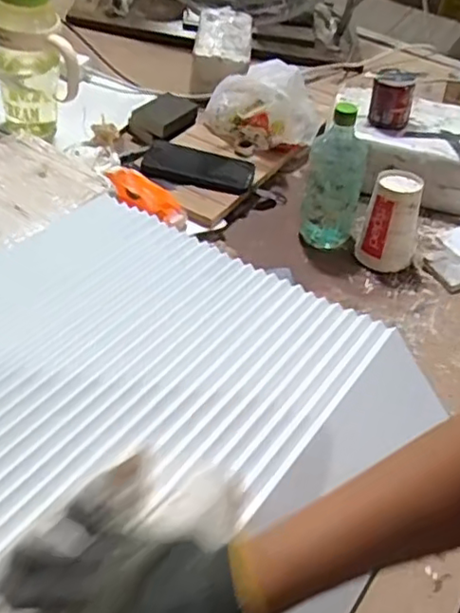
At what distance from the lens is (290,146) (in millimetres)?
1067

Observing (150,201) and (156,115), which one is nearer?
(150,201)

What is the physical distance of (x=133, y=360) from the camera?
24.32 inches

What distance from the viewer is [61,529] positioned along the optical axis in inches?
18.91

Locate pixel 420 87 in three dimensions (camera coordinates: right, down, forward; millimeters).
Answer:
(370, -424, 1226)

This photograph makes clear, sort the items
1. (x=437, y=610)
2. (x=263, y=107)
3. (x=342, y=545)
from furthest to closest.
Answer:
1. (x=263, y=107)
2. (x=437, y=610)
3. (x=342, y=545)

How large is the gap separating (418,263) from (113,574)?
0.63m

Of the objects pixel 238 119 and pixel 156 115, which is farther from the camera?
pixel 156 115

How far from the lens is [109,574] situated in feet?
1.43

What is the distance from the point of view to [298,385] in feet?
2.00

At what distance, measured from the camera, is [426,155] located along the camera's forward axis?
963 millimetres

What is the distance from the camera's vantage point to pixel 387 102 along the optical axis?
3.204ft

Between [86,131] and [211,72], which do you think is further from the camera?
[211,72]

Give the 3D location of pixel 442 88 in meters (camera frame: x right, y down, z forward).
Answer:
(0.410, -0.419, 1.217)

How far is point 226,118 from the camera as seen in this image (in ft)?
3.47

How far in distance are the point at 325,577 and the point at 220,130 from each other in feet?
2.68

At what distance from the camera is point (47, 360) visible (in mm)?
618

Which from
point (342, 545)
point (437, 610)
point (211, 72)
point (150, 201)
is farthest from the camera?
point (211, 72)

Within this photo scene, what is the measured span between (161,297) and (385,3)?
2.40m

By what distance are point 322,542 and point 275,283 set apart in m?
0.34

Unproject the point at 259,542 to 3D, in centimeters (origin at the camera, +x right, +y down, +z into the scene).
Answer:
(2.0, 15.9, 42.9)

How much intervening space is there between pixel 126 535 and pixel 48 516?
2.44 inches

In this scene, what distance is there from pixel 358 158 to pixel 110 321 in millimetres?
403
